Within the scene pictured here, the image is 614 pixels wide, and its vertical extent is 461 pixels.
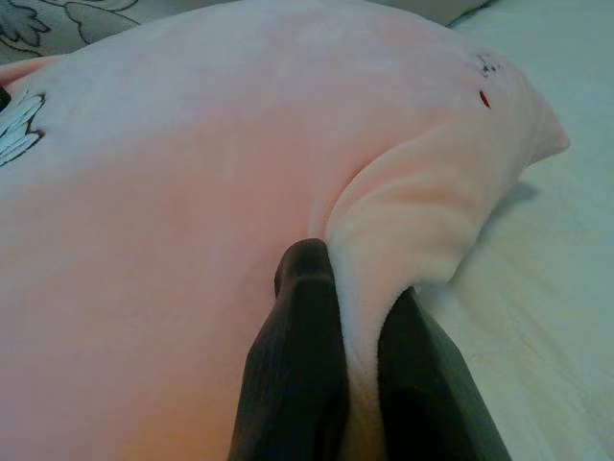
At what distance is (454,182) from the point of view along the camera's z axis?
119mm

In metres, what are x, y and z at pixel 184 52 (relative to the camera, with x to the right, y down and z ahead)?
(-0.049, -0.070, 0.155)

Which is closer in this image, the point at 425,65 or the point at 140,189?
the point at 140,189

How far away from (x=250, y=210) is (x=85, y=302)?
0.049 m

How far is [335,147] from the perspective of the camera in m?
0.123

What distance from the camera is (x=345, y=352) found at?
63 millimetres

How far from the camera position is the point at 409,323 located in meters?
0.065

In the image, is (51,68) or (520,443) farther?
(520,443)

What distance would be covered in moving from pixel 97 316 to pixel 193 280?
2.4 centimetres

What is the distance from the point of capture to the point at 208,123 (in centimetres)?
13.0

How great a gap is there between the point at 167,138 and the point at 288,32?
0.227ft

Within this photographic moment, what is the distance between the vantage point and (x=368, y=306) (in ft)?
0.219

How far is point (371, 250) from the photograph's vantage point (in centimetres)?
7.8

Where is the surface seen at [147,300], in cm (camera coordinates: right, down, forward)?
(-4.0, 1.8, 9.8)

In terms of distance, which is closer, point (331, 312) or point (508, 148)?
point (331, 312)

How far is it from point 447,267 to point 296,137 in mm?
63

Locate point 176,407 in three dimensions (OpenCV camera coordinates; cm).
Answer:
(-2.8, 3.8, 8.3)

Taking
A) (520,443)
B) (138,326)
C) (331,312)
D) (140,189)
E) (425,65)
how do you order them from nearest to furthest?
(331,312), (138,326), (140,189), (425,65), (520,443)

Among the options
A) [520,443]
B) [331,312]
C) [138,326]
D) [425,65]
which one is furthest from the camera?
[520,443]

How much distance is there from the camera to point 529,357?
24.5 centimetres

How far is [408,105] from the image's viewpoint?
13.5 cm

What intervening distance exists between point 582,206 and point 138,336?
0.377m
